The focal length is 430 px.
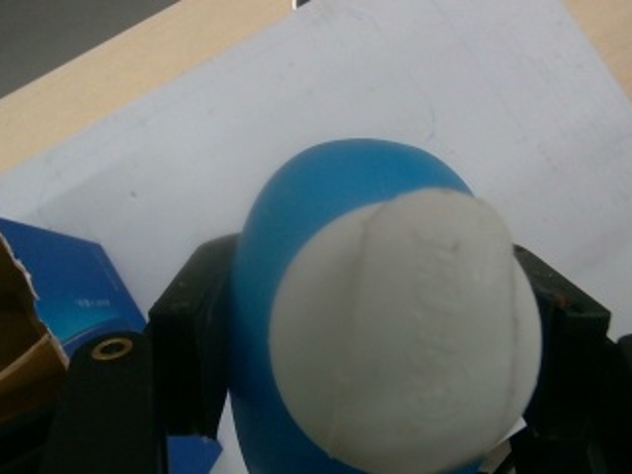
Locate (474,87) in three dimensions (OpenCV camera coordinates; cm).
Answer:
(17.4, -16.3, 46.8)

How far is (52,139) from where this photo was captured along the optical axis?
1.558 feet

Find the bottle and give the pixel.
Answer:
(293,228)

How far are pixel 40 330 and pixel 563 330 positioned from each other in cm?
48.4

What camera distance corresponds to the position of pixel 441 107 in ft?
1.525

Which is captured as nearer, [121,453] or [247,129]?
[121,453]

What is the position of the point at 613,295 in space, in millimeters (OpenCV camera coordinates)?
(311, 61, 444)

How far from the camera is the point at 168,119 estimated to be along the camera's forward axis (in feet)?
1.514

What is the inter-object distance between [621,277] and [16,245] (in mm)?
550

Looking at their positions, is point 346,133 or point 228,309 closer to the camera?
point 228,309

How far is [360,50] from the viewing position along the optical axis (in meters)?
0.472

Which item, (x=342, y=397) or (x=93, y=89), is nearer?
(x=342, y=397)

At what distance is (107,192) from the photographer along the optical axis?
0.452 m

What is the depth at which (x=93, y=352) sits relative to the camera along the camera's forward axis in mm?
67

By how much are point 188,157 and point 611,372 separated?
44.2 centimetres

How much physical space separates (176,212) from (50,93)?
0.684ft

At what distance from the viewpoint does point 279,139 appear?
460mm

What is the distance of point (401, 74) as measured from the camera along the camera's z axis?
1.539 feet
